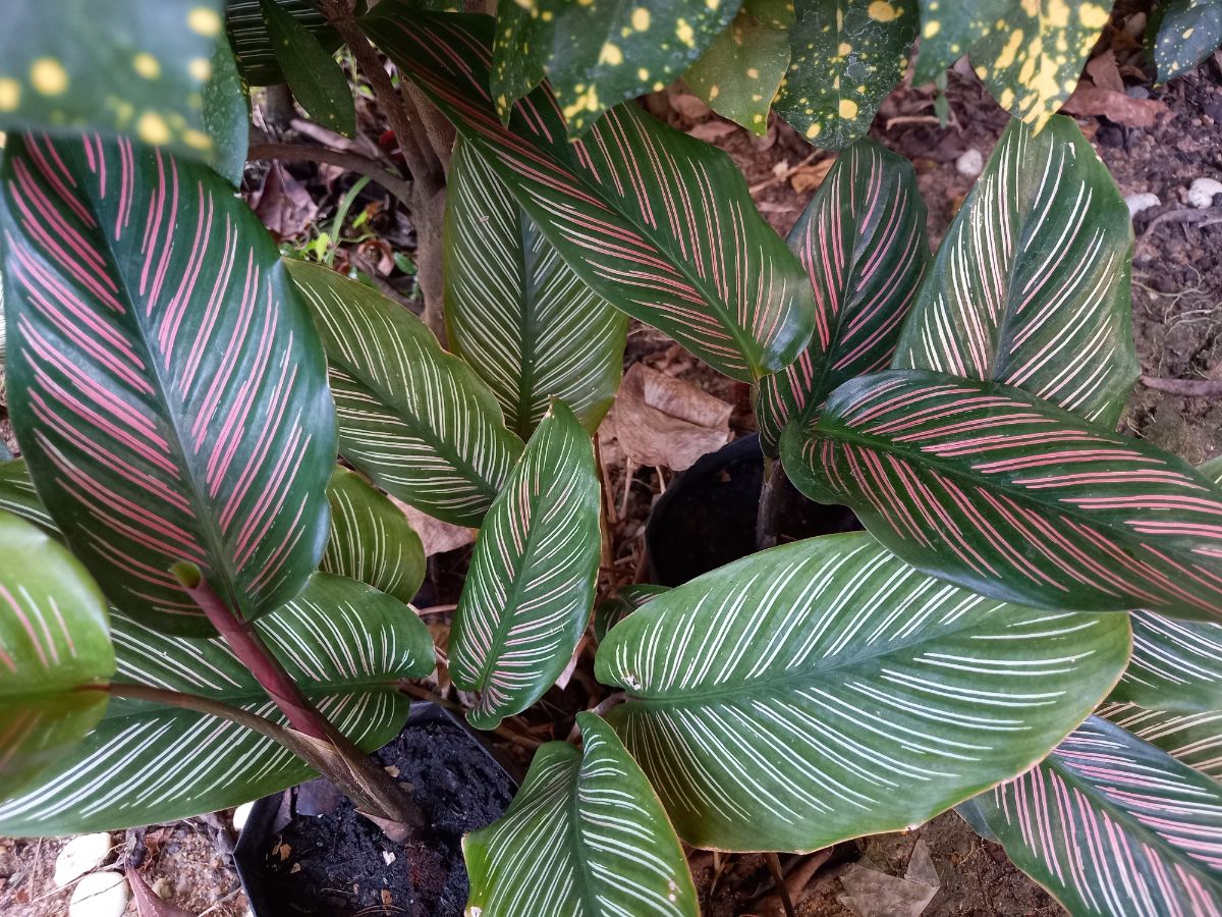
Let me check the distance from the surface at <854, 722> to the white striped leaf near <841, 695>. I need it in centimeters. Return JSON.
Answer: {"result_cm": 1.1}
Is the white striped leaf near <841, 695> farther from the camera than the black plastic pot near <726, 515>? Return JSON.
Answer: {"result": false}
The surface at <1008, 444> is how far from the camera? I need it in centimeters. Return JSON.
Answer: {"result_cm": 31.2}
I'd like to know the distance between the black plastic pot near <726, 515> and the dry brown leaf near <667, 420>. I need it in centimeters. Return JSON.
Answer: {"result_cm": 7.0}
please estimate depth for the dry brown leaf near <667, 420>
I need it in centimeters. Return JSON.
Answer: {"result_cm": 55.1}
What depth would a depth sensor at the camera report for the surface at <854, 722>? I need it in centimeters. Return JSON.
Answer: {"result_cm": 31.8}
